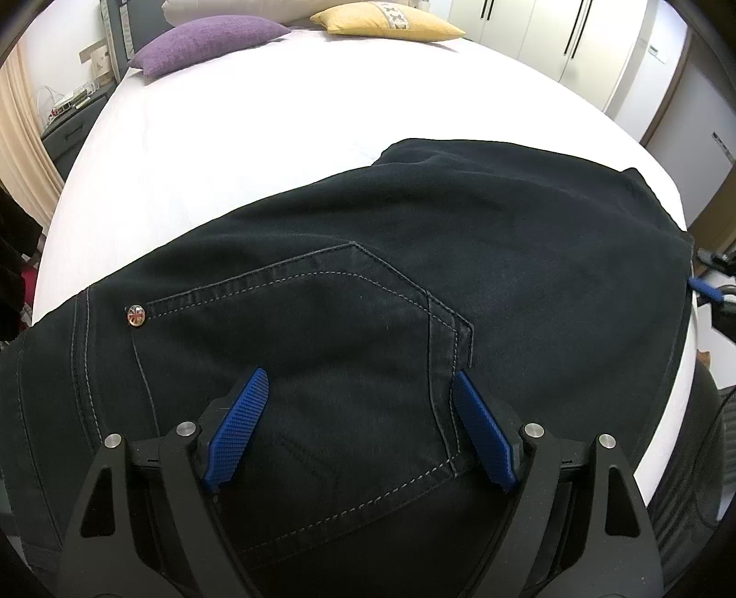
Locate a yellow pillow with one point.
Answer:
(386, 25)

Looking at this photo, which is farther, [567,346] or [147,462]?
[567,346]

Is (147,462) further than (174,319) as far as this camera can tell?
No

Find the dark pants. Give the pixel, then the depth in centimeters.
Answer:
(414, 285), 12.6 centimeters

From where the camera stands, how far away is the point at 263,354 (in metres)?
0.115

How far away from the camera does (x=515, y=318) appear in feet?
0.409

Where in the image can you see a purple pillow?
[207,41]

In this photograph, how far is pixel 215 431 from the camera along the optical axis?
0.217ft

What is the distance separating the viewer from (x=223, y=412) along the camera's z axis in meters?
0.075

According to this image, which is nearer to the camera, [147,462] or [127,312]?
[147,462]

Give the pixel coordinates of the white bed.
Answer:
[239,137]

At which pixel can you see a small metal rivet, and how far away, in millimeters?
(136,315), 113 millimeters

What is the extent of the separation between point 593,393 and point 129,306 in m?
0.254

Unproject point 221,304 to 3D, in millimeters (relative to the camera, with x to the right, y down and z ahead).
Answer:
(-66, 2, 117)

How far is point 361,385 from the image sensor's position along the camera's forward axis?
11.3 centimetres

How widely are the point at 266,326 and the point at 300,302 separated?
0.018 meters

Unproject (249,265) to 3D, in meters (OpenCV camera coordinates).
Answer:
(-0.055, -0.017, 0.125)

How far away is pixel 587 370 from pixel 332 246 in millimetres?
150

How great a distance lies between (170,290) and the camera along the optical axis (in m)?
0.120

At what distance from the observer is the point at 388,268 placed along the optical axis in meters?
0.128

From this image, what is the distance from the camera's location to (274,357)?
0.377ft

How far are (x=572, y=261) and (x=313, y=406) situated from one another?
17.2 centimetres
